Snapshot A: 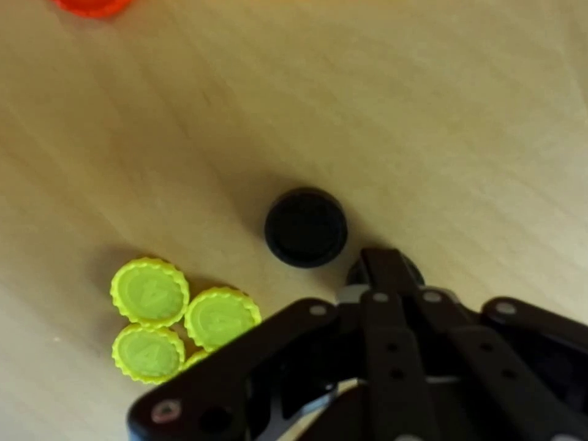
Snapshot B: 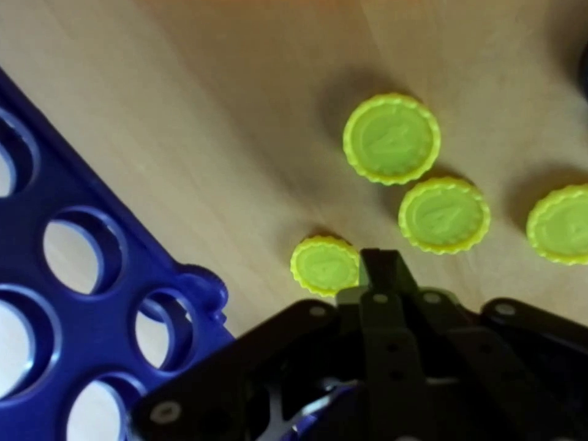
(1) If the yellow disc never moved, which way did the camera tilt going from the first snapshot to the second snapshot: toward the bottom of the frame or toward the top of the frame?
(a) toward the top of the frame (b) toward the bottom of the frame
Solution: (b) toward the bottom of the frame
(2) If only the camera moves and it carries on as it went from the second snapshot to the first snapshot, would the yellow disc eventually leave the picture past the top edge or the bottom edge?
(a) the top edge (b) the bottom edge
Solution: (b) the bottom edge
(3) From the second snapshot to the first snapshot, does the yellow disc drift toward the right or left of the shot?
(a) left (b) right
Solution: (a) left
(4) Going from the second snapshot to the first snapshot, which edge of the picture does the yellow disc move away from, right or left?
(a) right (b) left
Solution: (a) right
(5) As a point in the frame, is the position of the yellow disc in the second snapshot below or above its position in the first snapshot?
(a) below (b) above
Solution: (b) above
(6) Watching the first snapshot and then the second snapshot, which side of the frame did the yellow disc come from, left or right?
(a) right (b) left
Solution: (b) left
